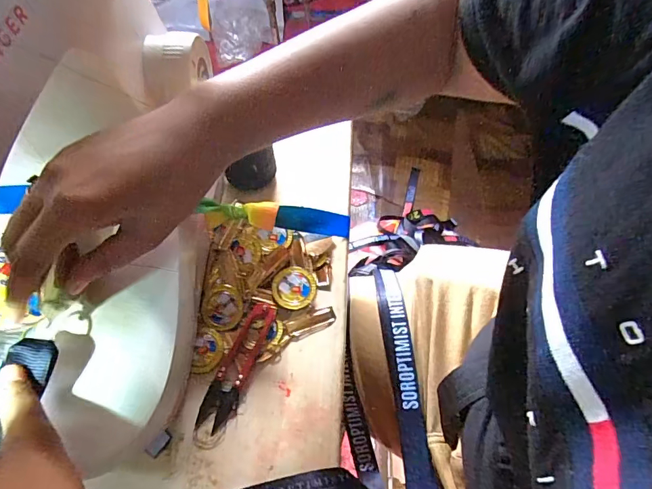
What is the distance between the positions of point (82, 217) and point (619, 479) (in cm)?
26.7

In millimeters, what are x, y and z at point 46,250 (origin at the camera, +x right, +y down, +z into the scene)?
(-143, 3, 207)

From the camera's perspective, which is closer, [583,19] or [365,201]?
[583,19]

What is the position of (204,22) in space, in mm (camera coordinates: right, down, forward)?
(-330, -602, 1137)

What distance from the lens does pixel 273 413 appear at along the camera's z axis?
323 millimetres

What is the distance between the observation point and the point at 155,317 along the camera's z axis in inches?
10.93

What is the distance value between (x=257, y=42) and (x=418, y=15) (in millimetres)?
1492

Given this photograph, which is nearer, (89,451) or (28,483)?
(28,483)

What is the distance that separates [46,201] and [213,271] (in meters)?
0.183

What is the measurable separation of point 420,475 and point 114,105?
41.8 centimetres

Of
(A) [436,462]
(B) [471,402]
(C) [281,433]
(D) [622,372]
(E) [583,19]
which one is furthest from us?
(A) [436,462]

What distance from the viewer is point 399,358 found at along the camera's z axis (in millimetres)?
468

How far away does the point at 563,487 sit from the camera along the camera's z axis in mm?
211

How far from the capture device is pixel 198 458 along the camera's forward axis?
12.02 inches

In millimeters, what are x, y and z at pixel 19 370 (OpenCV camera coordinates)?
(-173, 71, 227)

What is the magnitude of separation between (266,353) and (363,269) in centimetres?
66.0

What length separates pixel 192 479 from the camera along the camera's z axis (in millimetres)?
298

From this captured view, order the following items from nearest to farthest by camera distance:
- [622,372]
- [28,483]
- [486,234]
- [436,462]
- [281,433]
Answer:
[28,483], [622,372], [281,433], [436,462], [486,234]

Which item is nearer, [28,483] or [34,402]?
[28,483]

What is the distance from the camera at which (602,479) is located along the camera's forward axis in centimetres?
19.5

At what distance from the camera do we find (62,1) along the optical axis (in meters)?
0.235

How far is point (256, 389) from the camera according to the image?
13.06 inches

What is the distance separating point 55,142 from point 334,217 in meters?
0.237
